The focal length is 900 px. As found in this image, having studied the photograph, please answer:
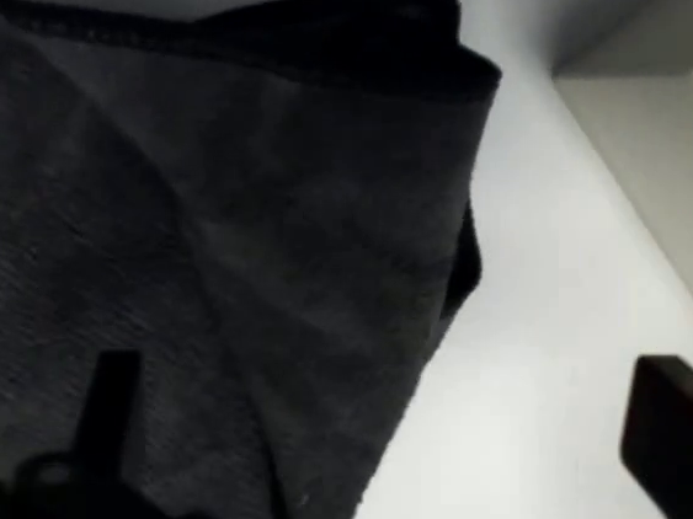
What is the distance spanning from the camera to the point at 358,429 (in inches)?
8.43

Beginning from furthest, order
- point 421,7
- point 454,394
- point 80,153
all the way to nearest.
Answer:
point 454,394 → point 421,7 → point 80,153

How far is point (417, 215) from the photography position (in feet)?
0.671

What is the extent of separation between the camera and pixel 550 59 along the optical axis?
10.14 inches

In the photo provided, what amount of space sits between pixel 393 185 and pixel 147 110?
56 millimetres

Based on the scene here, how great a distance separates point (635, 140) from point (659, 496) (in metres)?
0.108

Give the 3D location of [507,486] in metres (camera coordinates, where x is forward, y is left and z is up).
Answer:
(0.281, -0.048, -0.069)

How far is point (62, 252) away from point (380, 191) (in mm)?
72

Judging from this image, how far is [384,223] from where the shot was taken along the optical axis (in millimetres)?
204

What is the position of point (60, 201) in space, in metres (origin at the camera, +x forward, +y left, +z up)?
(0.195, 0.064, 0.013)

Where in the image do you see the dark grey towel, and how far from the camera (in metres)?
[107,203], 0.197 metres

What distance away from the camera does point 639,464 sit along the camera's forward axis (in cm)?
16.5

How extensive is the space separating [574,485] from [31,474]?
212 mm

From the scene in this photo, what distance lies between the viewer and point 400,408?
0.719 ft

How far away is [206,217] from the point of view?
197 millimetres

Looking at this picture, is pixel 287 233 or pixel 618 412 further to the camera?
pixel 618 412

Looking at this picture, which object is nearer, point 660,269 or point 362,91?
point 362,91

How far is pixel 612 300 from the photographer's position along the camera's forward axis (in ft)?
0.910
